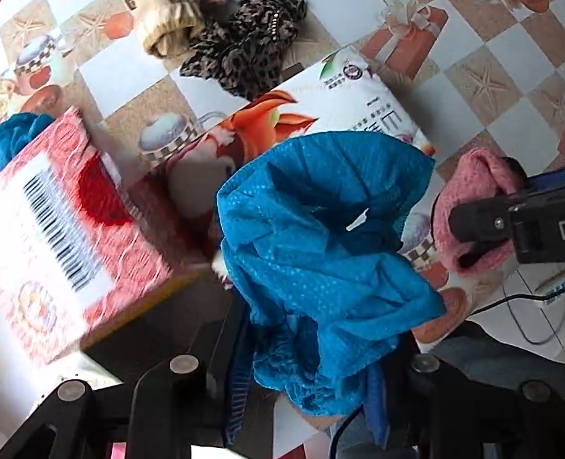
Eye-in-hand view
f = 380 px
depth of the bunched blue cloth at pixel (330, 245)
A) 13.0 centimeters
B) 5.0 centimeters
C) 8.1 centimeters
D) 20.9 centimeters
C
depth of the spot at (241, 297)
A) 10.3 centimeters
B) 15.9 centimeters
A
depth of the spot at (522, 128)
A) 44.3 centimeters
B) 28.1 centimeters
B
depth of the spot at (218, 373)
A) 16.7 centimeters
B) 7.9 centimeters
B
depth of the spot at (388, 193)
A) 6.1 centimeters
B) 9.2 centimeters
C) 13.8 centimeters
B
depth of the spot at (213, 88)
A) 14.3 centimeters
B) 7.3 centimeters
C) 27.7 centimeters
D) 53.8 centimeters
C
